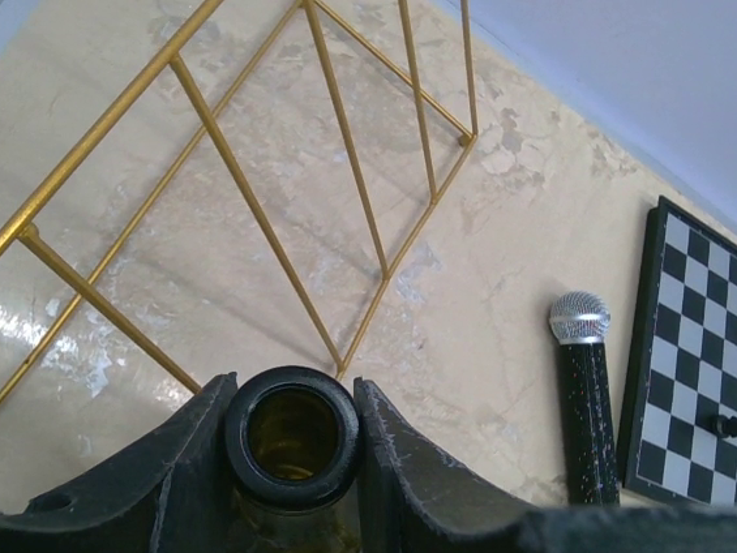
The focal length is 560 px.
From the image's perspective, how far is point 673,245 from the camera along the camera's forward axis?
0.630 meters

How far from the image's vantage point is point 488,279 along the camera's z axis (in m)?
0.522

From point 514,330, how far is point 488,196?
12.9 centimetres

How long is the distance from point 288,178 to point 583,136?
0.354 meters

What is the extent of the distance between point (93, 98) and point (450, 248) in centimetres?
31.2

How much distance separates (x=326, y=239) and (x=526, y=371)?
0.224m

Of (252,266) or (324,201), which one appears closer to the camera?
(252,266)

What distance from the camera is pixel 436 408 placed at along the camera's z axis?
0.467 metres

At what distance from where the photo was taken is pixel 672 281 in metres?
0.615

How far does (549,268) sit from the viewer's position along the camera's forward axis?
0.562 m

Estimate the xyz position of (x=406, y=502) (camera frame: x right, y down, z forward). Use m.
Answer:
(0.005, 0.028, 0.070)

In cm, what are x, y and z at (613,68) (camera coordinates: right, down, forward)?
(25.6, -21.9, 61.5)

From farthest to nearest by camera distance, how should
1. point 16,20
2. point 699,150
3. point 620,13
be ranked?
point 699,150 → point 620,13 → point 16,20

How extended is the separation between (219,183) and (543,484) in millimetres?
379

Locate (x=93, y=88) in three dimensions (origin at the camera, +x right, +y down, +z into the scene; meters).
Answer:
(-0.196, -0.134, 0.387)

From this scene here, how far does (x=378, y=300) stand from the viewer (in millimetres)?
452

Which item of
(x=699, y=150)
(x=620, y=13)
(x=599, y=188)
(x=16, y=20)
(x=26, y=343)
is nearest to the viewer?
(x=26, y=343)

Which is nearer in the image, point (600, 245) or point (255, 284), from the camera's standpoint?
point (255, 284)

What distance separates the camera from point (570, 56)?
2.024 feet

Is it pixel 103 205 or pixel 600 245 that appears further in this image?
pixel 600 245

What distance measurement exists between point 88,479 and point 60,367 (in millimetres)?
306

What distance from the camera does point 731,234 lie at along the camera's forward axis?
724 mm

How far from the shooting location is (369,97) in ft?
1.643
